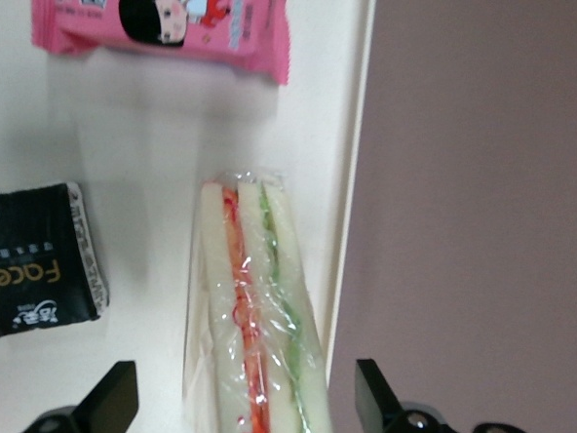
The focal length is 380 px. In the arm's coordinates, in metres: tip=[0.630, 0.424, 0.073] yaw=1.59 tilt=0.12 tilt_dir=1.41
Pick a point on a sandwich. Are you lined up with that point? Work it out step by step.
Sandwich: at (253, 341)
Spot straight below the gripper: (249, 362)
Gap right in the image ~ 0.002 m
Gap up in the image ~ 0.007 m
Image right, in the arm's axes = (cos(yaw), sin(yaw)) = (cos(1.59), sin(1.59)) = (-0.019, 1.000)
Image up, in the arm's axes = (-sin(yaw), cos(yaw)) = (-1.000, -0.019)
Move = gap right * image right + gap up * image up = 0.002 * (-0.019, 1.000) + 0.007 * (-1.000, -0.019) = (-0.007, 0.002) m
Target = tip + move = (0.630, 0.424) + (-0.007, 0.002) = (0.623, 0.426) m
Distance to move = sqrt((-0.007)**2 + 0.002**2) = 0.007 m
Lined up (within 0.02 m)? 0.007 < 0.02, so yes
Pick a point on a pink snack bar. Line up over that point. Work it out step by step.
Pink snack bar: at (166, 28)
Spot straight below the gripper: (249, 362)
Gap right in the image ~ -0.031 m
Gap up in the image ~ 0.143 m
Image right, in the arm's axes = (cos(yaw), sin(yaw)) = (cos(1.59), sin(1.59)) = (-0.019, 1.000)
Image up, in the arm's axes = (-sin(yaw), cos(yaw)) = (-1.000, -0.019)
Move = gap right * image right + gap up * image up = -0.031 * (-0.019, 1.000) + 0.143 * (-1.000, -0.019) = (-0.142, -0.034) m
Target = tip + move = (0.630, 0.424) + (-0.142, -0.034) = (0.488, 0.390) m
Distance to move = sqrt((-0.142)**2 + (-0.034)**2) = 0.146 m
Lined up already (within 0.02 m)? 0.146 >= 0.02, so no
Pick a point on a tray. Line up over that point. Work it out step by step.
Tray: at (162, 146)
Spot straight below the gripper: (249, 362)
Gap right in the image ~ -0.042 m
Gap up in the image ~ 0.095 m
Image right, in the arm's axes = (cos(yaw), sin(yaw)) = (cos(1.59), sin(1.59)) = (-0.019, 1.000)
Image up, in the arm's axes = (-sin(yaw), cos(yaw)) = (-1.000, -0.019)
Move = gap right * image right + gap up * image up = -0.042 * (-0.019, 1.000) + 0.095 * (-1.000, -0.019) = (-0.094, -0.044) m
Target = tip + move = (0.630, 0.424) + (-0.094, -0.044) = (0.536, 0.380) m
Distance to move = sqrt((-0.094)**2 + (-0.044)**2) = 0.104 m
Lined up already (within 0.02 m)? 0.104 >= 0.02, so no
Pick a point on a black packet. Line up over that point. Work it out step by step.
Black packet: at (35, 257)
Spot straight below the gripper: (249, 362)
Gap right in the image ~ -0.102 m
Gap up in the image ~ 0.040 m
Image right, in the arm's axes = (cos(yaw), sin(yaw)) = (cos(1.59), sin(1.59)) = (-0.019, 1.000)
Image up, in the arm's axes = (-sin(yaw), cos(yaw)) = (-1.000, -0.019)
Move = gap right * image right + gap up * image up = -0.102 * (-0.019, 1.000) + 0.040 * (-1.000, -0.019) = (-0.038, -0.103) m
Target = tip + move = (0.630, 0.424) + (-0.038, -0.103) = (0.592, 0.321) m
Distance to move = sqrt((-0.038)**2 + (-0.103)**2) = 0.110 m
Lined up already (within 0.02 m)? 0.110 >= 0.02, so no
